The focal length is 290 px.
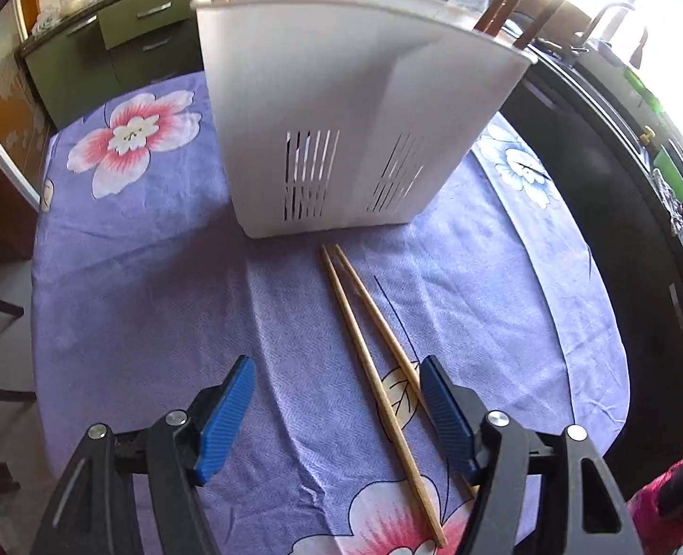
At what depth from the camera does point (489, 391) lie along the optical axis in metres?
0.185

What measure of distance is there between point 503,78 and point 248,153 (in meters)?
0.123

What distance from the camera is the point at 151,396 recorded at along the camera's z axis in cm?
14.4

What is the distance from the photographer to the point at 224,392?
0.086 meters

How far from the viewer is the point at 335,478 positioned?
0.146 meters

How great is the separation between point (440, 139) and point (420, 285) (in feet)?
0.349

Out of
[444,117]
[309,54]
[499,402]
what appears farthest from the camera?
[499,402]

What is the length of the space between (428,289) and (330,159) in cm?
11.9

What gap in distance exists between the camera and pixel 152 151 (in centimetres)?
21.5

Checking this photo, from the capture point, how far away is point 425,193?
0.183 meters

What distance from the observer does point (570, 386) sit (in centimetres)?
19.6

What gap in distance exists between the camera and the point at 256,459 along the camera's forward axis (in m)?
0.143

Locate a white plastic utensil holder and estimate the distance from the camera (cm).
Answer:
(359,119), 11.4 cm

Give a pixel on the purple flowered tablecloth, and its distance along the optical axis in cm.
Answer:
(151,285), 17.1 cm

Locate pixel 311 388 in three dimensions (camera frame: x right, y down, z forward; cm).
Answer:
(-1.8, 6.7, 16.7)

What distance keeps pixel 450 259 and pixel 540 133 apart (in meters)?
0.609

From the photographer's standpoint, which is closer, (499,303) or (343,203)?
(343,203)

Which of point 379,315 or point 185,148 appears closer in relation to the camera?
point 379,315

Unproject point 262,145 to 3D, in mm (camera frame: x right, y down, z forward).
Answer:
(-35, -59, 117)
